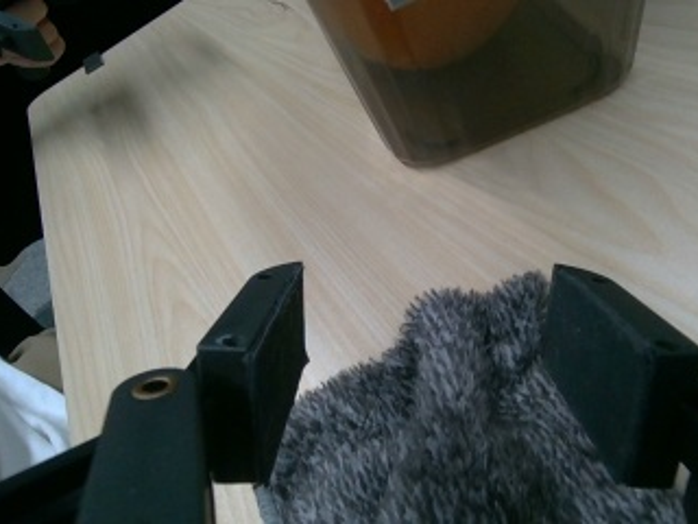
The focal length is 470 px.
Q: Estimate how far from the lens point (66, 494) is. Answer in a sentence.
A: The depth is 2.5 in.
Q: Estimate how far from the lens the grey cloth located at (463, 426) is. Answer in a sentence.
A: The depth is 5.2 in.
Q: Estimate how far from the lens point (64, 352) is. Answer in a sentence.
A: The depth is 10.4 in.
Q: Estimate how far from the lens the worktop located at (188, 184) is. Answer in a sentence.
A: The depth is 12.5 in.
Q: Estimate how far from the lens point (356, 306) is. Answer in a sentence.
A: The depth is 8.1 in.
Q: Estimate how far from the lens point (339, 29) is. Answer in a sentence.
A: The depth is 7.1 in.
